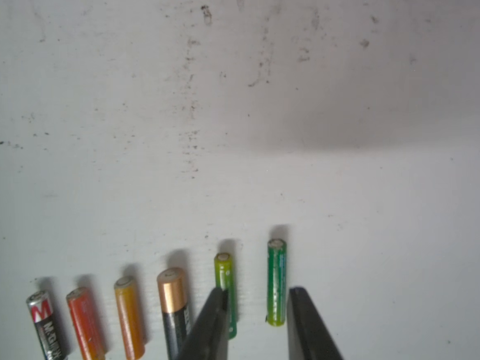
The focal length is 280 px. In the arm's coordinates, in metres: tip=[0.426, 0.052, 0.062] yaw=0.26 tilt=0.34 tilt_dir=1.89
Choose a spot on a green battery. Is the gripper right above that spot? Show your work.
Green battery: pixel (277, 245)
Where the gripper would land: (254, 231)
Offset right in the picture: about 0.012 m
Offset up in the picture: about -0.004 m
Picture right, in the arm's axes = (cos(yaw), sin(yaw)) = (cos(0.26), sin(0.26)) = (0.966, 0.257)
Picture up, in the arm's axes = (-sin(yaw), cos(yaw)) = (-0.257, 0.966)
Move = offset right * picture right + offset up * picture up = 0.012 * (0.966, 0.257) + (-0.004) * (-0.257, 0.966) = (0.013, -0.001) m
Target = tip + move = (0.426, 0.052) + (0.013, -0.001) = (0.439, 0.051) m
Length of the move = sqrt(0.013^2 + (-0.001)^2) = 0.013 m
Lined up (within 0.02 m)? 0.013 < 0.02, so yes
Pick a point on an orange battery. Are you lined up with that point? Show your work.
Orange battery: pixel (79, 298)
Where the gripper would land: (254, 231)
Offset right in the picture: about -0.095 m
Offset up in the picture: about -0.035 m
Picture right, in the arm's axes = (cos(yaw), sin(yaw)) = (cos(0.26), sin(0.26)) = (0.966, 0.257)
Picture up, in the arm's axes = (-sin(yaw), cos(yaw)) = (-0.257, 0.966)
Move = offset right * picture right + offset up * picture up = -0.095 * (0.966, 0.257) + (-0.035) * (-0.257, 0.966) = (-0.083, -0.058) m
Target = tip + move = (0.426, 0.052) + (-0.083, -0.058) = (0.343, -0.006) m
Length of the move = sqrt((-0.083)^2 + (-0.058)^2) = 0.101 m
Lined up (within 0.02 m)? 0.101 >= 0.02, so no
